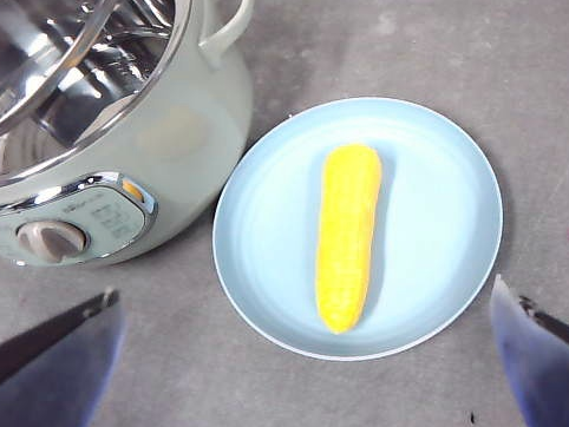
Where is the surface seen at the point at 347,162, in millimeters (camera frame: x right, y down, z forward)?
(44, -36, 367)

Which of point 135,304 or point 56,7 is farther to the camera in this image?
point 56,7

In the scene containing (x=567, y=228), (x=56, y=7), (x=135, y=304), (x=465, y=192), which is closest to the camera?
(x=567, y=228)

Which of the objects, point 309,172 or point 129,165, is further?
point 309,172

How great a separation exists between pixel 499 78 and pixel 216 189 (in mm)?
237

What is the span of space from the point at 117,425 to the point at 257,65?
319 mm

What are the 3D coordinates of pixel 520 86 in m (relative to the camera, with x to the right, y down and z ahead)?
(0.181, -0.098, 0.400)

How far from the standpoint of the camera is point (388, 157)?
400mm

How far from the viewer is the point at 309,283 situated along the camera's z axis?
0.371 meters

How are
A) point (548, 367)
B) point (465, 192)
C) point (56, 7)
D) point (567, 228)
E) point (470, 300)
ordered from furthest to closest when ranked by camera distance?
1. point (56, 7)
2. point (465, 192)
3. point (567, 228)
4. point (470, 300)
5. point (548, 367)

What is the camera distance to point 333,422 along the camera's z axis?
32.8 cm

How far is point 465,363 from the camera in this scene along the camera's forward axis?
320mm

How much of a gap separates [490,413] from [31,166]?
30.1cm

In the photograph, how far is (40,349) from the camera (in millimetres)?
98

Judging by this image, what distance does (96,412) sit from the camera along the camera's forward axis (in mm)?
377

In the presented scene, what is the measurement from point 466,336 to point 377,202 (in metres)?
0.106

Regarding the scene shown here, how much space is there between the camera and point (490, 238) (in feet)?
1.094

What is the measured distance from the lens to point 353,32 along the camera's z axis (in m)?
0.479

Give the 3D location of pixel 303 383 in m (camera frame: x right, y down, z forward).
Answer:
(0.013, 0.109, 0.344)

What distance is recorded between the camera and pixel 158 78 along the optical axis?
1.056ft

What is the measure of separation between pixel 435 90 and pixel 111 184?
0.847ft

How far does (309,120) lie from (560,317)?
0.738 ft

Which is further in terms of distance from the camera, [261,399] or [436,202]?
[436,202]
